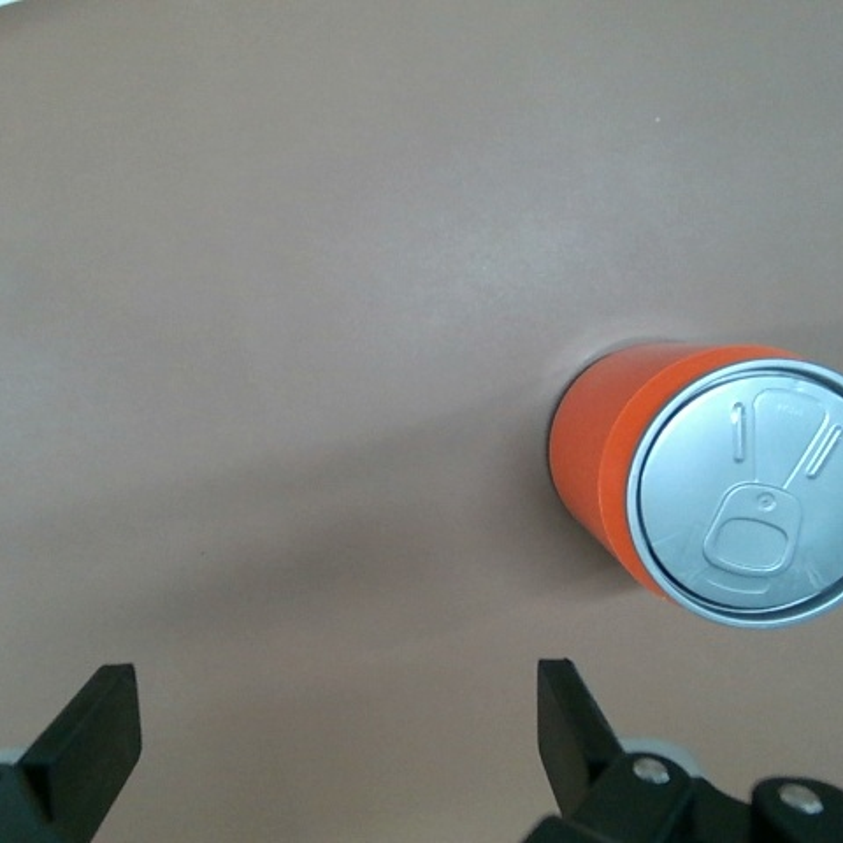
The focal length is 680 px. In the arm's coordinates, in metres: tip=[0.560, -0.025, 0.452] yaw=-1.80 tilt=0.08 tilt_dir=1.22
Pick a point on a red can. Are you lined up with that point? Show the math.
Red can: pixel (603, 452)
Where the gripper would land: (406, 439)
Offset right in the picture ~ 0.138 m
Offset up in the picture ~ 0.009 m
Picture right, in the arm's axes = (cos(yaw), sin(yaw)) = (cos(-1.80), sin(-1.80)) = (-0.227, -0.974)
Picture up, in the arm's axes = (-sin(yaw), cos(yaw)) = (0.974, -0.227)
Move = offset right * picture right + offset up * picture up = 0.138 * (-0.227, -0.974) + 0.009 * (0.974, -0.227) = (-0.023, -0.136) m
Target = tip + move = (0.560, -0.025) + (-0.023, -0.136) = (0.537, -0.161) m
Distance to move = sqrt((-0.023)**2 + (-0.136)**2) = 0.138 m
Lined up (within 0.02 m)? 0.138 >= 0.02, so no
